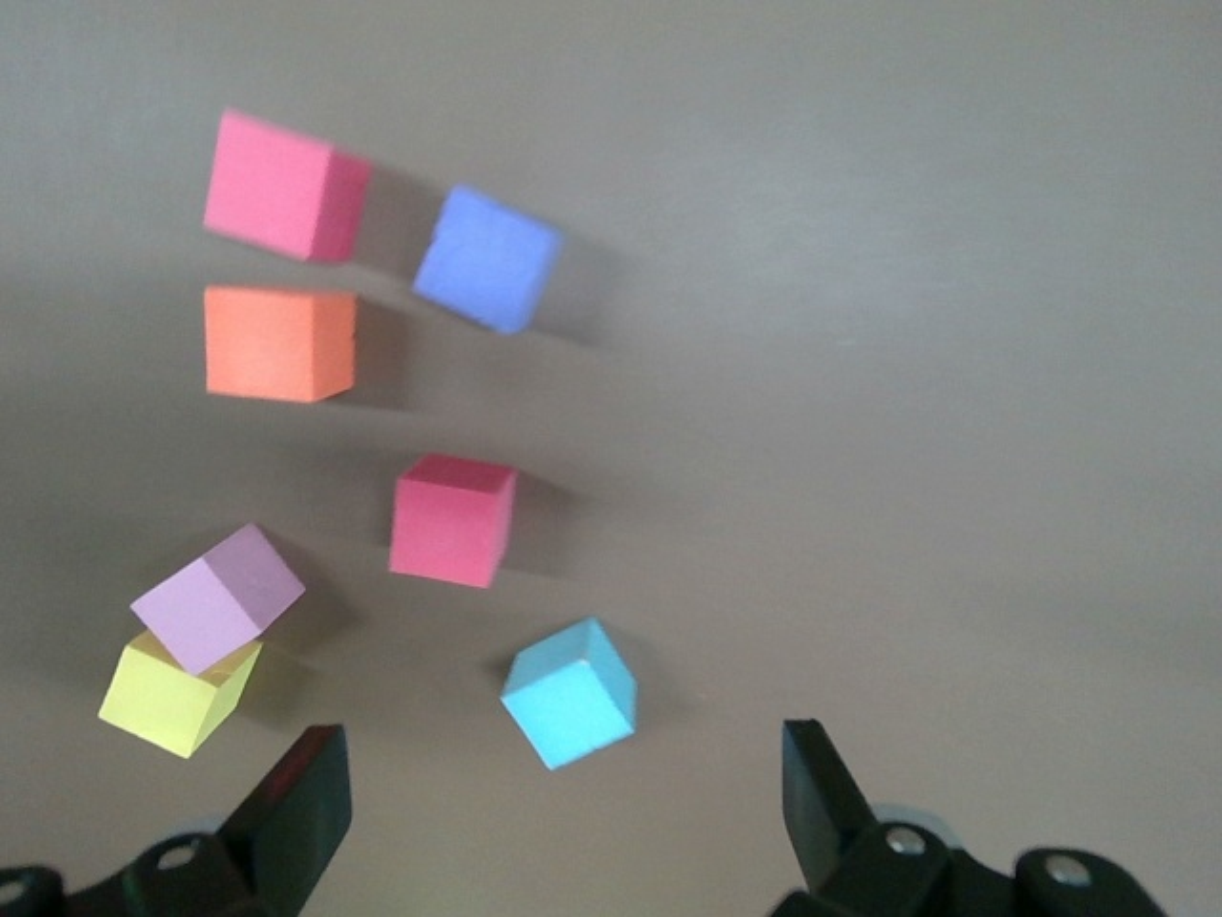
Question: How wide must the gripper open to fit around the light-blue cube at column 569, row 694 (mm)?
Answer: 82

